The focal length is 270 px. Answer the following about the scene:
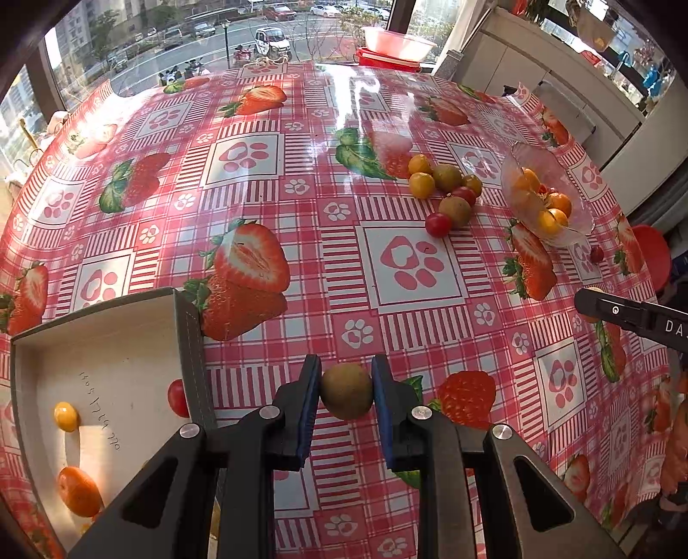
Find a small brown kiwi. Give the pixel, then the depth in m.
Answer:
(346, 390), 0.105 m

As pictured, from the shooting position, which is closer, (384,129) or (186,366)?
(186,366)

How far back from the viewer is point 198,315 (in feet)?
0.497

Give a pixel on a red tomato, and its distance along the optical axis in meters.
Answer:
[177,397], 0.114 meters

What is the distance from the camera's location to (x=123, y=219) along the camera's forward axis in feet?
0.555

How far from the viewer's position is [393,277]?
0.591ft

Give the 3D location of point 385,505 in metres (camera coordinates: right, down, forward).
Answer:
(0.024, 0.129, 0.123)

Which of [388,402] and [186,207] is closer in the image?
[388,402]

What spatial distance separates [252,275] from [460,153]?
0.848 ft

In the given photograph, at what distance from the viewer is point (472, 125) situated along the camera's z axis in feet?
0.941

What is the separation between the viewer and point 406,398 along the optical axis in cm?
8.8

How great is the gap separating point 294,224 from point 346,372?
0.391 ft

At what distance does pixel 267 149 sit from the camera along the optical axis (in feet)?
0.695

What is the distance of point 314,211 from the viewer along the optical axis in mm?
192

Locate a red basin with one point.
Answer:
(396,43)

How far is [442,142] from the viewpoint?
254 millimetres

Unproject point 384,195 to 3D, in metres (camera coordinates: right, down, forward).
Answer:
(0.032, -0.082, 0.208)

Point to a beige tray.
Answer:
[107,336]

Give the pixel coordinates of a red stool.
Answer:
[651,254]

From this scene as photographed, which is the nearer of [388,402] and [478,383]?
[388,402]

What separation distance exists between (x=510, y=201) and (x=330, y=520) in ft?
0.978

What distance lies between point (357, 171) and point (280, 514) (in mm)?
263

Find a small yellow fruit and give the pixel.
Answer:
(65, 416)
